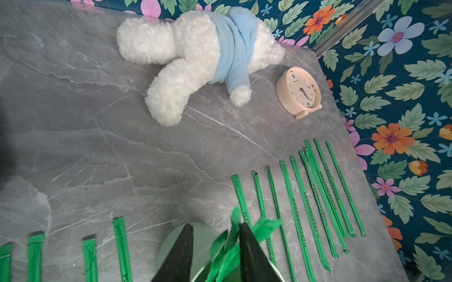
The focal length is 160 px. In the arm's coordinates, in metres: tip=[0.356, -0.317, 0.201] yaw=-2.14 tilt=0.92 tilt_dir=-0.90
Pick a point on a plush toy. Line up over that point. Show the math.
Plush toy: pixel (212, 47)
Where the gripper would land: (218, 231)
Offset right in the picture ~ 0.022 m (measured in the arm's xy plane; from this camera angle, the point appears left of the landing spot)
Offset up in the picture ~ 0.238 m
Picture right, in the arm's axes = (cos(yaw), sin(yaw)) = (cos(-2.14), sin(-2.14)) = (-0.539, -0.842)
Picture up, in the arm's axes = (-sin(yaw), cos(yaw)) = (0.842, -0.539)
Move = offset right * picture right + offset up * picture up = 0.022 * (-0.539, -0.842) + 0.238 * (0.842, -0.539) = (0.189, -0.147) m
New position = tip + move = (0.356, -0.317) + (0.189, -0.147) = (0.545, -0.464) m
Length of the move = sqrt(0.189**2 + (-0.147)**2) = 0.239 m
Already lined up (within 0.02 m)? 0.239 >= 0.02, so no
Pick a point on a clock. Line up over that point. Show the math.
Clock: pixel (297, 87)
Where the gripper would land: (218, 231)
Offset right in the picture ~ 0.292 m
Offset up in the picture ~ 0.299 m
Picture right, in the arm's axes = (cos(yaw), sin(yaw)) = (cos(-2.14), sin(-2.14)) = (-0.539, -0.842)
Picture up, in the arm's axes = (-sin(yaw), cos(yaw)) = (0.842, -0.539)
Move = offset right * picture right + offset up * picture up = 0.292 * (-0.539, -0.842) + 0.299 * (0.842, -0.539) = (0.094, -0.407) m
New position = tip + move = (0.356, -0.317) + (0.094, -0.407) = (0.450, -0.724) m
Length of the move = sqrt(0.094**2 + (-0.407)**2) = 0.418 m
Already lined up (within 0.02 m)? 0.418 >= 0.02, so no
